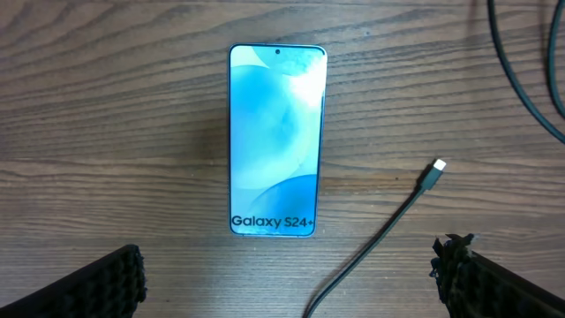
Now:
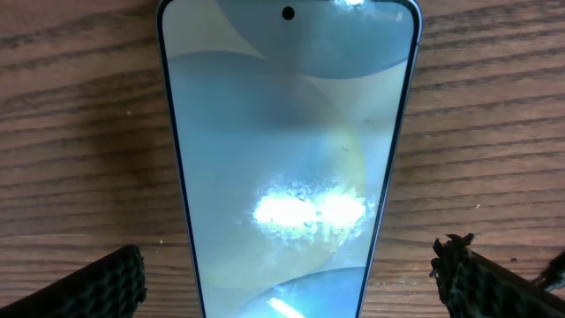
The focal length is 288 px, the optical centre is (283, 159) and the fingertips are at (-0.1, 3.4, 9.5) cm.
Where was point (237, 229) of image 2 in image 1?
[253, 151]
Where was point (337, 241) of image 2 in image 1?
[301, 158]
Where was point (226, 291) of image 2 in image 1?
[244, 191]
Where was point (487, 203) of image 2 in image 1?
[375, 142]
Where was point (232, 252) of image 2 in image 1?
[249, 165]
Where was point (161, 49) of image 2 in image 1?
[229, 63]
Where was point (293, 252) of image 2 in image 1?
[279, 165]
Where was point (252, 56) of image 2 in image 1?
[264, 67]
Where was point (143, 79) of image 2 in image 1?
[217, 77]
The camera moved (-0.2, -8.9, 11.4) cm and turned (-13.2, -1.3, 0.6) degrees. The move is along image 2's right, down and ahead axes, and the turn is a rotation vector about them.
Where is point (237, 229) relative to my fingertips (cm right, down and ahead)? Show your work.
Same point in image 1: (253, 151)
Lens distortion: small
With the camera's turn undone = (253, 151) rotated by (13.2, 1.3, -0.6) degrees = (258, 83)
Shift in y = 83 − 229 = -146 px
Pixels from centre = 83 − 159 = -76 px
Depth = (focal length × move down − pixels from centre × move ahead) / shift = (288 × (-8.9) − (-76) × 11.4) / (-146) = (-2563.2 − (-866.4)) / (-146) = -1696.8 / (-146) = 11.6 cm
Right of the camera = (x − centre x) × depth / focal length = (237 − 283) × 11.6 / 288 = -1.9 cm
Down from the camera = (y − centre y) × depth / focal length = (229 − 159) × 11.6 / 288 = 2.8 cm
Offset = (right, down, depth) − fingertips = (-1.9, 2.8, 11.6) − (-0.1, 3.4, 9.5) = (-1.8, -0.6, 2.1) cm
Between the fingers? no
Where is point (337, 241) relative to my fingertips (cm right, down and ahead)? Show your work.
Same point in image 1: (301, 158)
Lens distortion: small
With the camera's turn undone = (301, 158) rotated by (13.2, 1.3, -0.6) degrees = (308, 90)
Shift in y = 90 − 241 = -151 px
Pixels from centre = 90 − 159 = -69 px
Depth = (focal length × move down − pixels from centre × move ahead) / shift = (288 × (-8.9) − (-69) × 11.4) / (-151) = (-2563.2 − (-786.6)) / (-151) = -1776.6 / (-151) = 11.8 cm
Right of the camera = (x − centre x) × depth / focal length = (337 − 283) × 11.8 / 288 = 2.2 cm
Down from the camera = (y − centre y) × depth / focal length = (241 − 159) × 11.8 / 288 = 3.4 cm
Offset = (right, down, depth) − fingertips = (2.2, 3.4, 11.8) − (-0.1, 3.4, 9.5) = (2.3, 0.0, 2.3) cm
Between the fingers? no
